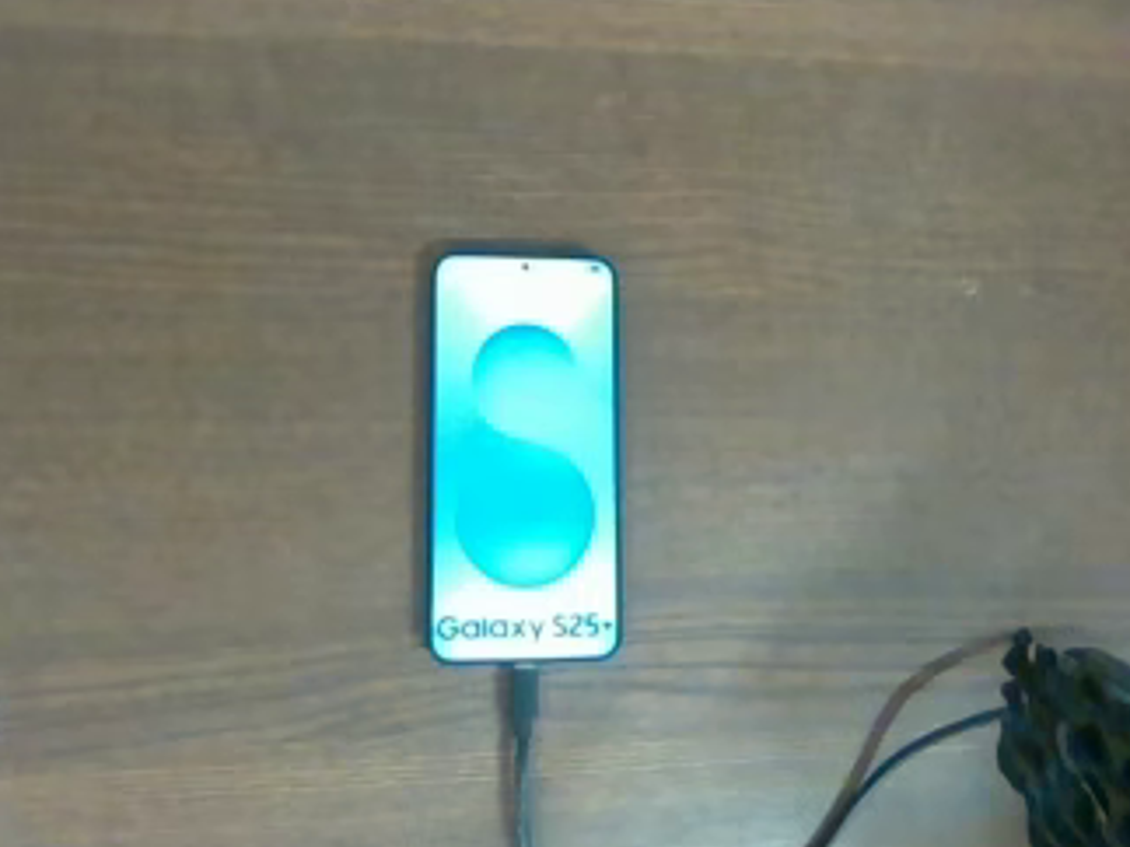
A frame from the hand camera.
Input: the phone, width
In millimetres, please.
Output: 75 millimetres.
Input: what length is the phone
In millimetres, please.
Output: 158 millimetres.
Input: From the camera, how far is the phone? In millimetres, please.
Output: 452 millimetres.
